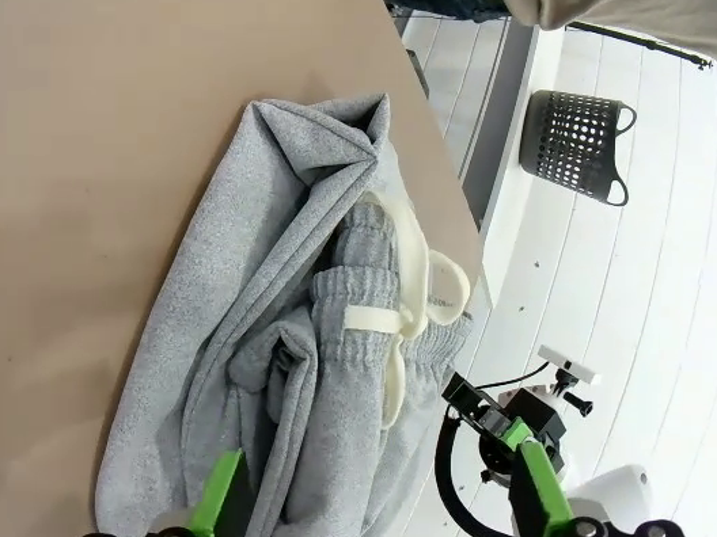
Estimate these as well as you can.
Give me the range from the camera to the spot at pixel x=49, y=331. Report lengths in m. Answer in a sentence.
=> The depth at the spot at pixel x=49, y=331 is 0.124 metres.
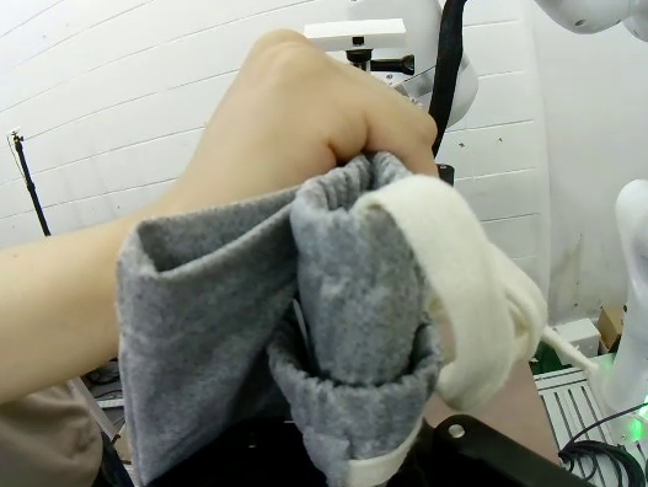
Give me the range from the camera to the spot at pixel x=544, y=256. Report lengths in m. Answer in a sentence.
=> The depth at the spot at pixel x=544, y=256 is 1.727 metres.
